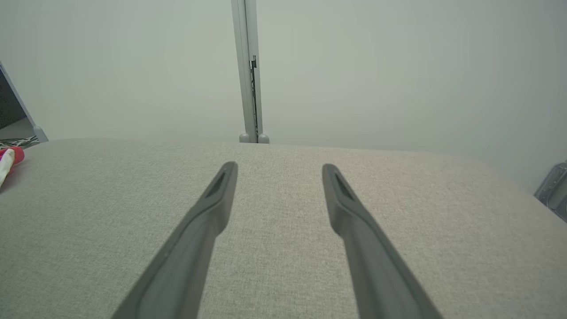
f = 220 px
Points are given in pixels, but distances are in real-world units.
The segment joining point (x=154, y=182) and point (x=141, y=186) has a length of 2 centimetres.
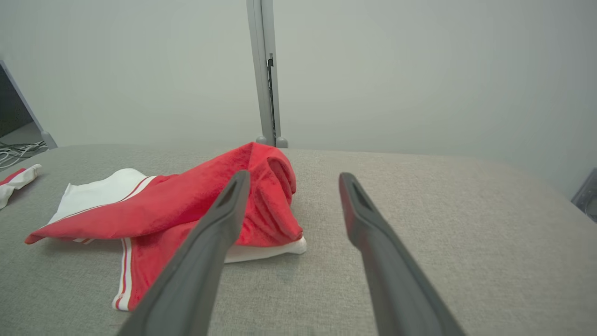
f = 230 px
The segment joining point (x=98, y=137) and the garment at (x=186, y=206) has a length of 99 centimetres.
